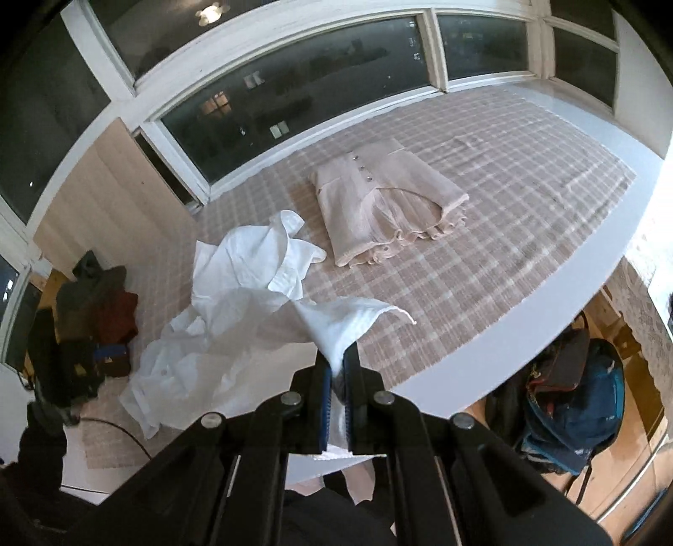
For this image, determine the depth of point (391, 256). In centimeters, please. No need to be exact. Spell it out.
thirty-eight centimetres

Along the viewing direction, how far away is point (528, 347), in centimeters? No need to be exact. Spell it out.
twenty-five centimetres

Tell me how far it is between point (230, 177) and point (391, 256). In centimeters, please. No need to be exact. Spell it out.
fifty-six centimetres

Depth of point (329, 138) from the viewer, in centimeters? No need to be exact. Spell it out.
sixty-five centimetres

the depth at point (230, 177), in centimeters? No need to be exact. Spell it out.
sixty-seven centimetres

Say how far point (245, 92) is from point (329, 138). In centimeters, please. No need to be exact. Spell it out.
twenty-seven centimetres

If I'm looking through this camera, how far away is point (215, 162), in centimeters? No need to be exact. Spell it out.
sixty-four centimetres

